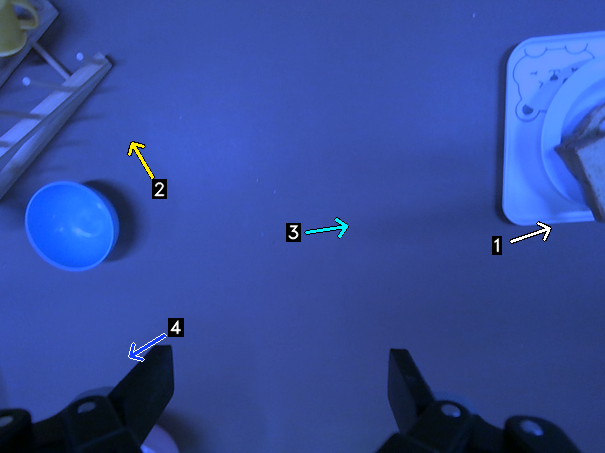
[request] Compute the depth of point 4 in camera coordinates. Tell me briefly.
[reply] Somewhere near 64.3 cm.
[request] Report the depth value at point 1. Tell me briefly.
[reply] Close to 57.4 cm.
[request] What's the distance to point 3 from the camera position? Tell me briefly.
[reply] Around 58.3 cm.
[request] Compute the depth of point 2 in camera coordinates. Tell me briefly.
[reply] Around 56.8 cm.
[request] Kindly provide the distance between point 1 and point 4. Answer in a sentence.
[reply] It's about 73.3 cm.
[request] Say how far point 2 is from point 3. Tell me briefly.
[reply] approx 35.8 cm
